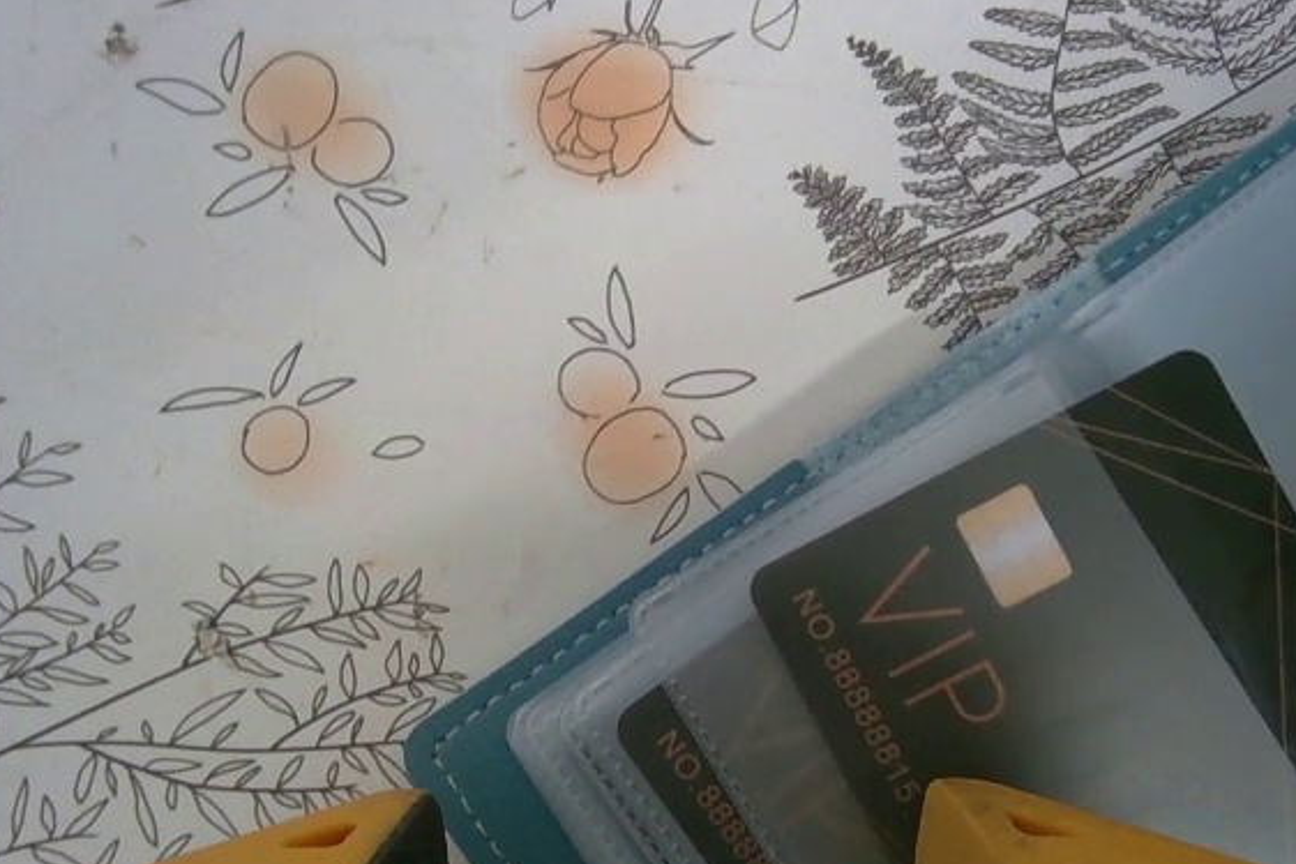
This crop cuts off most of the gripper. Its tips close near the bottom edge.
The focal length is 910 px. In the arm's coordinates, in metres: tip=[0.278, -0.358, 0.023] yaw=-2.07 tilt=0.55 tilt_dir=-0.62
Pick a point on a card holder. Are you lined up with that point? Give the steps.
Card holder: pixel (513, 796)
Spot straight below the gripper: (678, 824)
Offset right in the picture ~ -0.018 m
Offset up in the picture ~ 0.002 m
Picture right, in the arm's axes = (cos(yaw), sin(yaw)) = (cos(-2.07), sin(-2.07)) = (-0.479, -0.878)
Picture up, in the arm's axes = (-sin(yaw), cos(yaw)) = (0.878, -0.479)
Move = offset right * picture right + offset up * picture up = -0.018 * (-0.479, -0.878) + 0.002 * (0.878, -0.479) = (0.010, 0.015) m
Goal = tip + move = (0.278, -0.358) + (0.010, 0.015) = (0.288, -0.343) m
Length of the move = sqrt(0.010**2 + 0.015**2) = 0.018 m
Lined up (within 0.02 m)? 0.018 < 0.02, so yes
